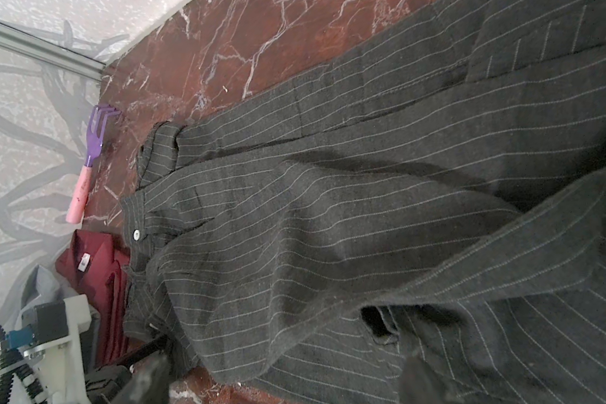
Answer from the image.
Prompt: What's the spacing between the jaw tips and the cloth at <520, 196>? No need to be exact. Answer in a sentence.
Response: Measured from the fingertips, the cloth at <520, 196> is 16 cm away.

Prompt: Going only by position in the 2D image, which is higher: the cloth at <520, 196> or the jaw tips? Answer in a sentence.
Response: In the 2D image, the cloth at <520, 196> appears higher than the jaw tips.

